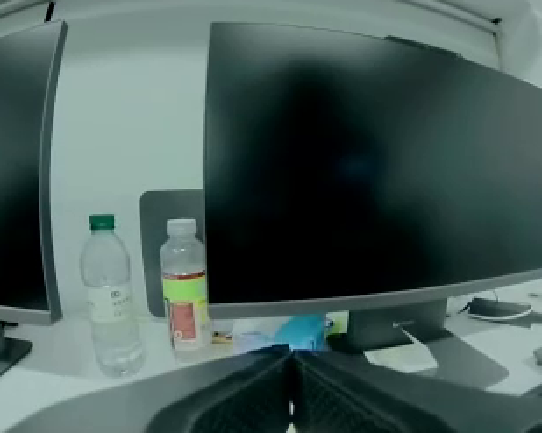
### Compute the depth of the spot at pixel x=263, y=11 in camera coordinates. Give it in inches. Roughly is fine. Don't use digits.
twenty-seven inches

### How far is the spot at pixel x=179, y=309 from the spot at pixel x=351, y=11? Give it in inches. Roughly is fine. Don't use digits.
thirty-eight inches

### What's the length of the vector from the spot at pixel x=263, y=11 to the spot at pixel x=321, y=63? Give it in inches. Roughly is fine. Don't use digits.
twenty-five inches

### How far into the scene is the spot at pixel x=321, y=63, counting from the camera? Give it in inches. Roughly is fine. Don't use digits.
ten inches

